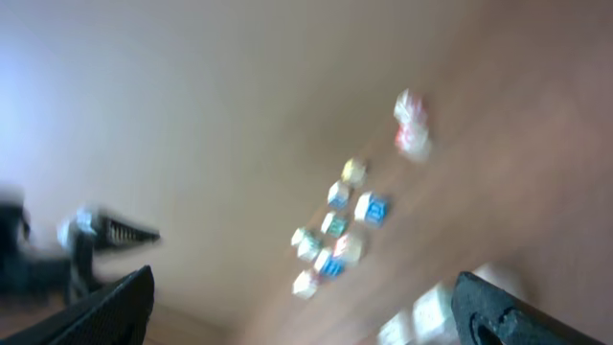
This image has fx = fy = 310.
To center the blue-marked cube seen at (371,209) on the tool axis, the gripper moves 9.5 cm to the right and 16.5 cm down.
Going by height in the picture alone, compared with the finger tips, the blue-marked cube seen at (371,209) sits higher.
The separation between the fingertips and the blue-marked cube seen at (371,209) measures 36.8 cm.
